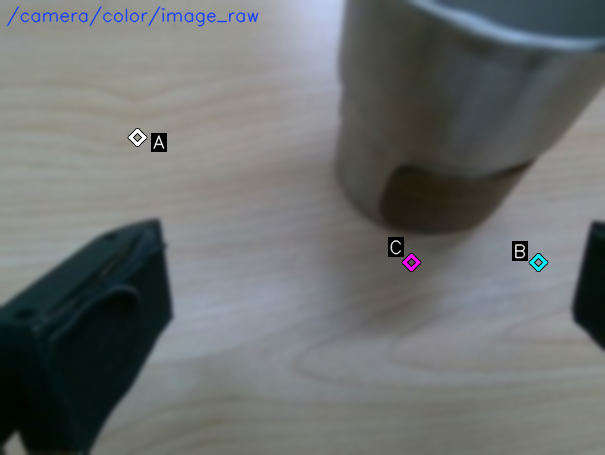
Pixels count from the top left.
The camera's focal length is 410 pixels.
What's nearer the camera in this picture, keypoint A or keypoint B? Keypoint B is the nearer one.
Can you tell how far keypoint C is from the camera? Roughly 14.6cm.
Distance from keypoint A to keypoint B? 16.5cm or so.
